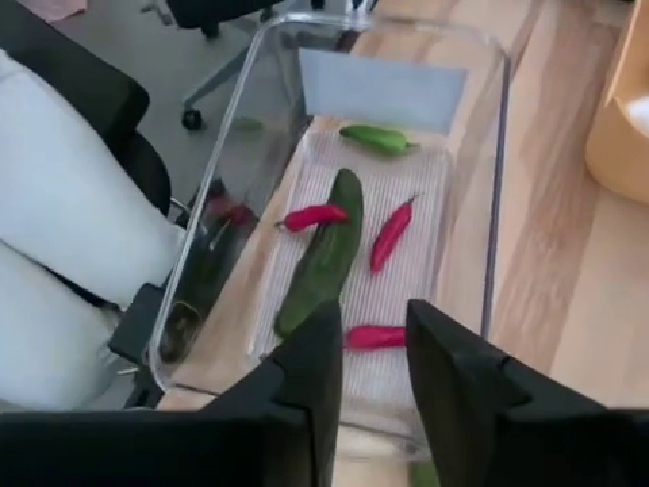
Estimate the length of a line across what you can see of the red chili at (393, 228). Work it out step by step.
Actual size ≈ 6.6 cm
Edges: (370, 266), (414, 194)
Apparent size = sqrt((414 - 370)^2 + (266 - 194)^2) = 84 px
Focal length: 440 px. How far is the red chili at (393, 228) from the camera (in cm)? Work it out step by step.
Distance from the camera = focal length * actual size / apparent size = 440 * 6.6 / 84 = 34.6 cm
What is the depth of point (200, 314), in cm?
31.1
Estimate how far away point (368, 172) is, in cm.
35.0
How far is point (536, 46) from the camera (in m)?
0.387
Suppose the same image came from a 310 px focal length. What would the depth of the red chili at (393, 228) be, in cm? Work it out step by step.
Distance from the camera = focal length * actual size / apparent size = 310 * 6.6 / 84 = 24.4 cm
